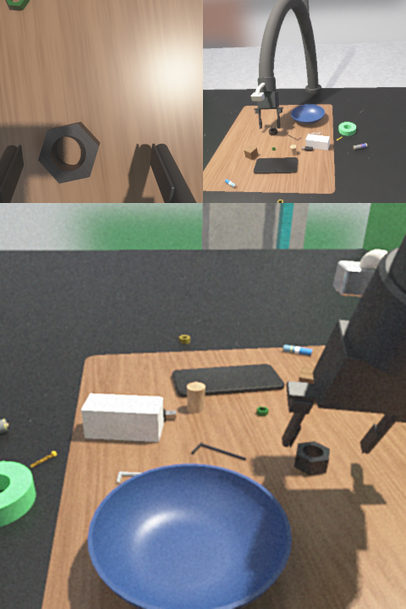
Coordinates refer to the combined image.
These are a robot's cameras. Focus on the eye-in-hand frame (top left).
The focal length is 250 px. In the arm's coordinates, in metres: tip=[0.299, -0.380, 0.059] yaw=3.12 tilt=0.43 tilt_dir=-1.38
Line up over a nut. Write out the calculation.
Nut: at (61, 167)
Spot straight below the gripper: (88, 152)
Gap right in the image ~ -0.017 m
Gap up in the image ~ -0.010 m
Image right, in the arm's axes = (cos(yaw), sin(yaw)) = (cos(3.12), sin(3.12)) = (-1.000, 0.022)
Image up, in the arm's axes = (-sin(yaw), cos(yaw)) = (-0.022, -1.000)
Move = gap right * image right + gap up * image up = -0.017 * (-1.000, 0.022) + (-0.010) * (-0.022, -1.000) = (0.017, 0.010) m
New position = tip + move = (0.299, -0.380) + (0.017, 0.010) = (0.316, -0.370) m
Distance to move = sqrt(0.017**2 + 0.010**2) = 0.01972 m
Lined up before the move (within 0.02 m)? 0.01972 < 0.02, so yes
